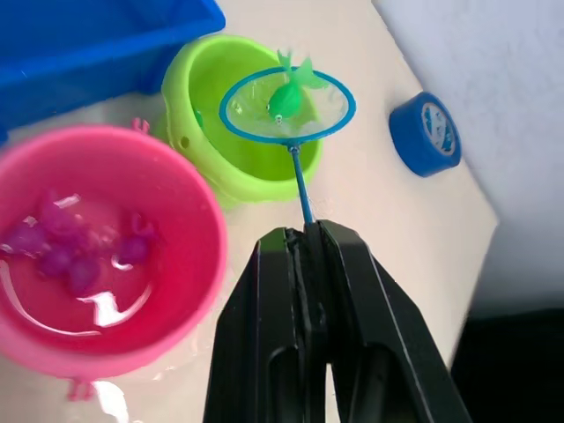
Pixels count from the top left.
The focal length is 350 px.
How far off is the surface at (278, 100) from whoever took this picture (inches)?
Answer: 8.3 inches
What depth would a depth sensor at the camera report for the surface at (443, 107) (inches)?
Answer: 20.5 inches
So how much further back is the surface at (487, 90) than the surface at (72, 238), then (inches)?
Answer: 13.8 inches
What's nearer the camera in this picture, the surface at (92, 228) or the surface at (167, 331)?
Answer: the surface at (167, 331)
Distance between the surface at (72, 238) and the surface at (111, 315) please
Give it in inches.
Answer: 2.1 inches
